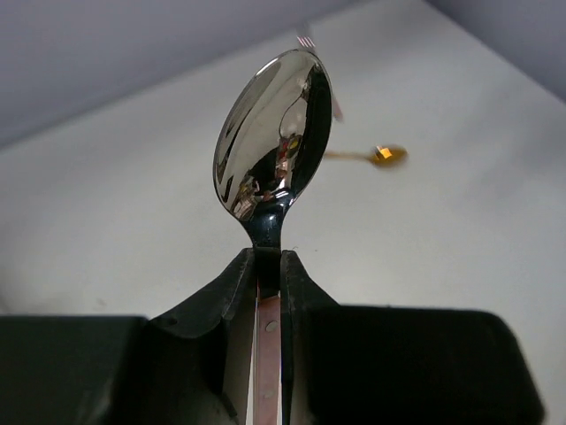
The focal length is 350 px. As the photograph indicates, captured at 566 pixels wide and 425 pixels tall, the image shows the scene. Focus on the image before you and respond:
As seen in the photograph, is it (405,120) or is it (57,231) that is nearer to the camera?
(57,231)

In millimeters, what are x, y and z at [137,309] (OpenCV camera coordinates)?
(-172, 111, 416)

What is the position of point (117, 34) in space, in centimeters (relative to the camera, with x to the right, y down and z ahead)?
(-22.9, -25.9, 48.2)

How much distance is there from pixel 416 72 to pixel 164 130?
0.479 meters

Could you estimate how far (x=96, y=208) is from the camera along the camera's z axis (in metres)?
0.476

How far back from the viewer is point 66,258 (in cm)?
44.0

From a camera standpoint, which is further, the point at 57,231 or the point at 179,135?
the point at 179,135

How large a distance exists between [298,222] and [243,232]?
0.254 feet

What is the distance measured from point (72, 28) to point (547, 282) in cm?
71.8

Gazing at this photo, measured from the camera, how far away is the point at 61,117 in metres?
0.526

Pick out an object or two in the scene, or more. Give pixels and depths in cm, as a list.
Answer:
- pink-handled spoon (274, 142): 12.7 cm

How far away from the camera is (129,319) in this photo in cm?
3.5

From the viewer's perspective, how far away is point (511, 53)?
0.685 m

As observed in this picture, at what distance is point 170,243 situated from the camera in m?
0.459

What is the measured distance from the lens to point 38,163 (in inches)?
19.90

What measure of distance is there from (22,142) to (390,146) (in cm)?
57.2

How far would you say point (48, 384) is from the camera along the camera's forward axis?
0.030 m

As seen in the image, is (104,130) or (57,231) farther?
(104,130)
